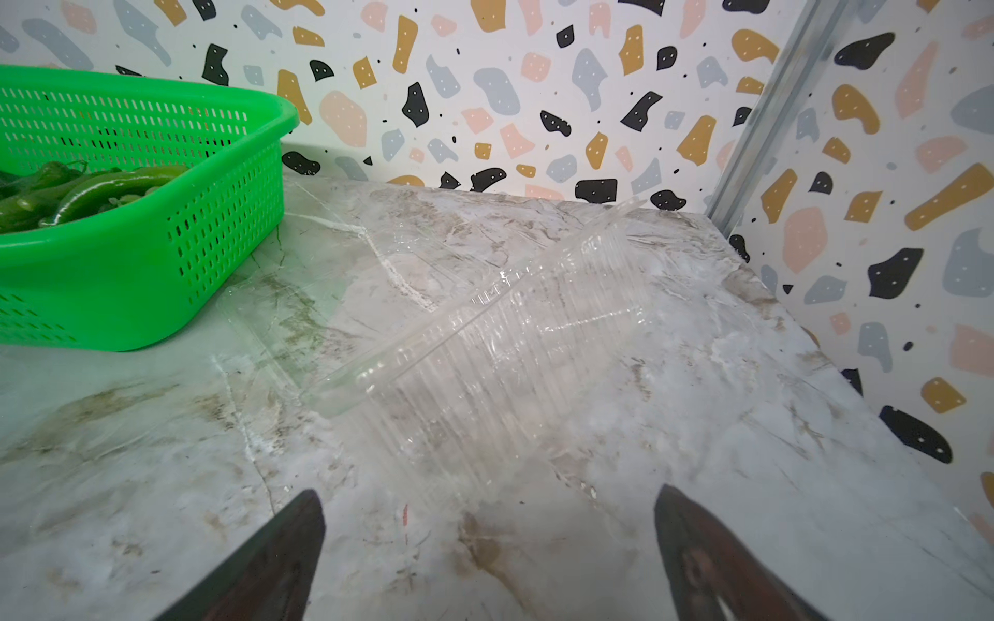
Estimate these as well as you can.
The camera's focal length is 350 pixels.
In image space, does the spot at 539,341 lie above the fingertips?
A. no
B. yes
B
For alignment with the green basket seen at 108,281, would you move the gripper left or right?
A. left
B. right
A
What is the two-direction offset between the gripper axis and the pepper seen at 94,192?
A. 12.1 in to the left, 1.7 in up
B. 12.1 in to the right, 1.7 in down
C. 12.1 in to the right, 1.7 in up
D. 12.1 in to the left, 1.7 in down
A
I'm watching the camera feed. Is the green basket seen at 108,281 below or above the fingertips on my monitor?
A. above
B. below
A
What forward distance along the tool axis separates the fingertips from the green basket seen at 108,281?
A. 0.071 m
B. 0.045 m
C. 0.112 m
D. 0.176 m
C
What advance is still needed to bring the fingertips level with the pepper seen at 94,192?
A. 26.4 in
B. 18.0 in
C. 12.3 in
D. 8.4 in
D
